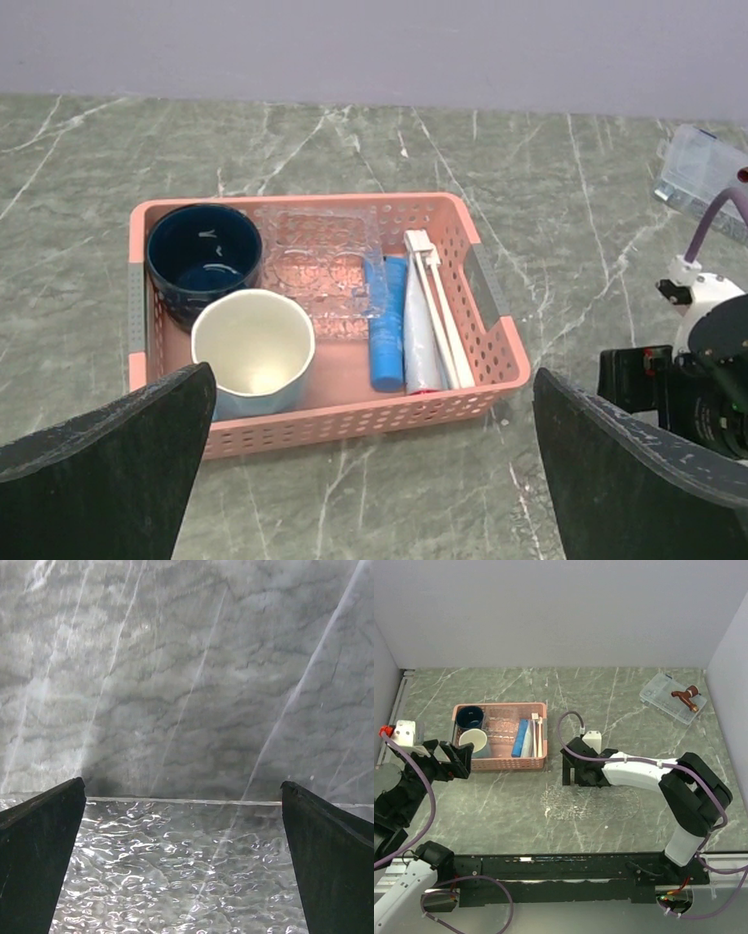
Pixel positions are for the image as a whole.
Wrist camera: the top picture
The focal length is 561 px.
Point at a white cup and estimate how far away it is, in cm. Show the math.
Location: (251, 349)
Endpoints: (246, 290), (261, 414)
Size in the image = sqrt((261 - 246)^2 + (414 - 290)^2) = 125 px
Actual size: about 8.9 cm
Distance from the camera = focal length * actual size / size in the image = 561 * 8.9 / 125 = 39.9 cm
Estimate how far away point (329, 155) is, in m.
0.66
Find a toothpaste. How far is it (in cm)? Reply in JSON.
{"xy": [384, 322], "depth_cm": 51.0}
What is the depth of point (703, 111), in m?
0.88
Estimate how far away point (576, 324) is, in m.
0.60
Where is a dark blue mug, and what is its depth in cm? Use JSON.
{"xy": [202, 249], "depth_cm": 48.1}
